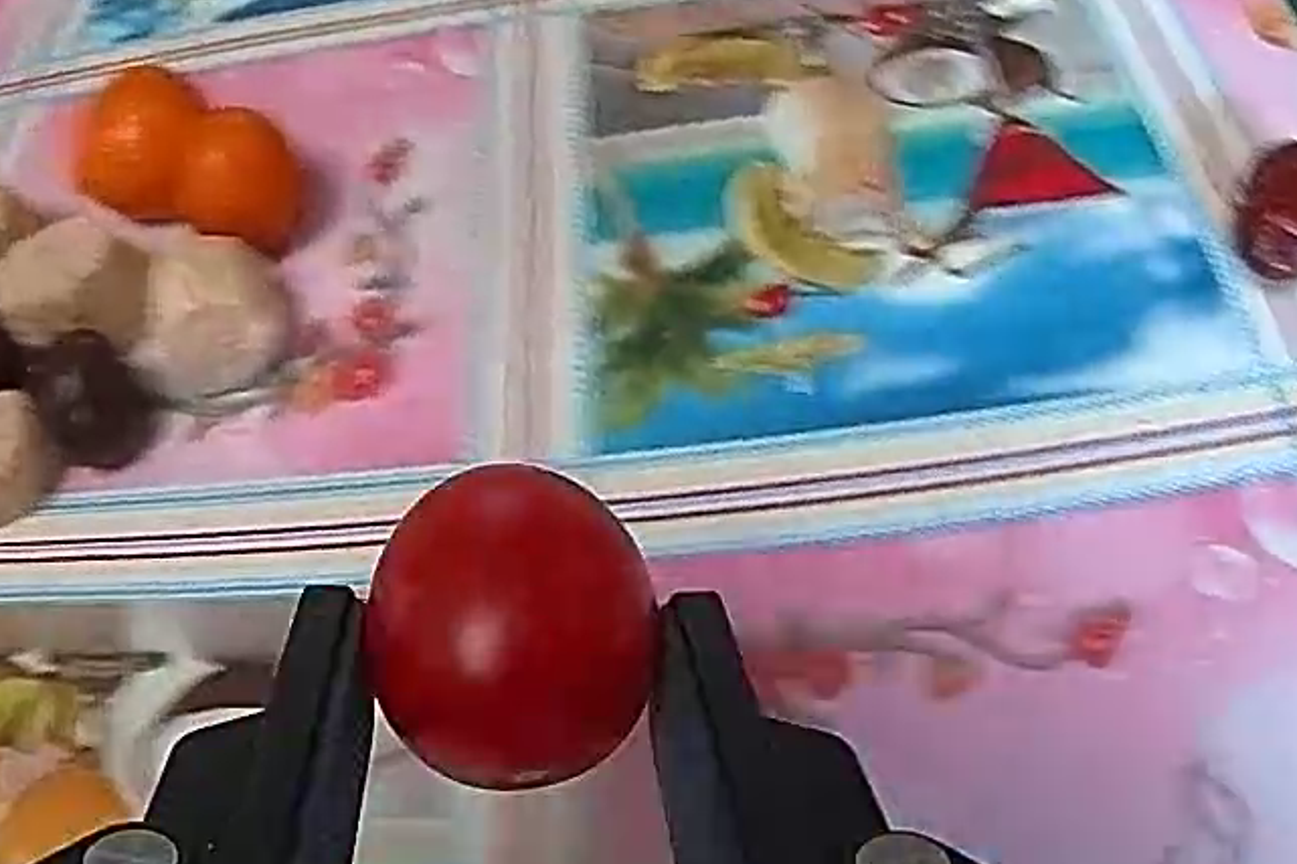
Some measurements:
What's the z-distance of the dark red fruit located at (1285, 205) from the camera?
It's about 19.4 cm away.

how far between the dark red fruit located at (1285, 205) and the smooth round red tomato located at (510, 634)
I get 17.3 cm.

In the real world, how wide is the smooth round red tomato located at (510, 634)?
roughly 2.8 cm

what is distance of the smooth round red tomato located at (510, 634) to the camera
The smooth round red tomato located at (510, 634) sits about 10.8 cm away.

